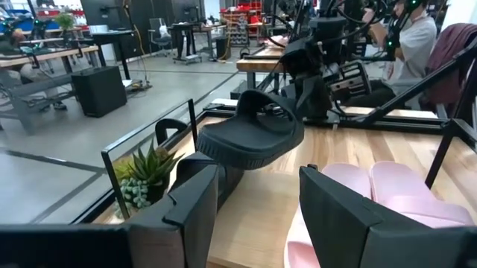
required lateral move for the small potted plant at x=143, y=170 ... left
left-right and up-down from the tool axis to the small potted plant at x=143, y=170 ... 17.4 centimeters left, then 13.8 centimeters down
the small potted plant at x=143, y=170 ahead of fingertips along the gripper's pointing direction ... 26.4 centimeters
